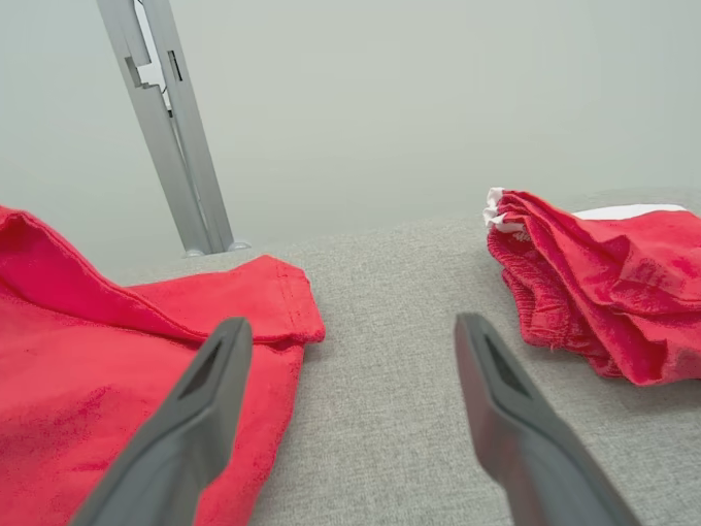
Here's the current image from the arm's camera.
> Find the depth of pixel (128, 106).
0.648 m
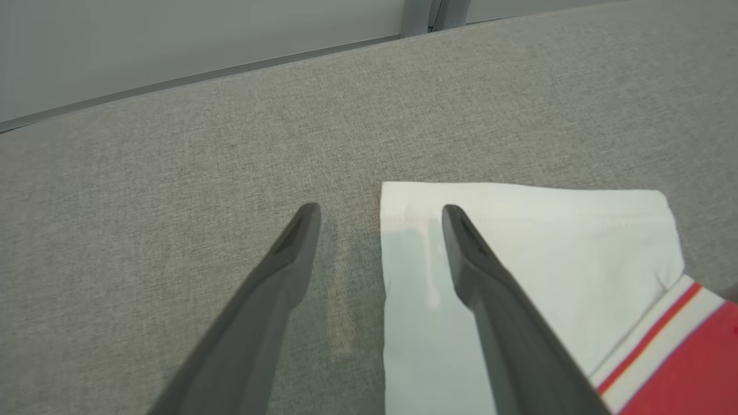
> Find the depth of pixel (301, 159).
0.153 m
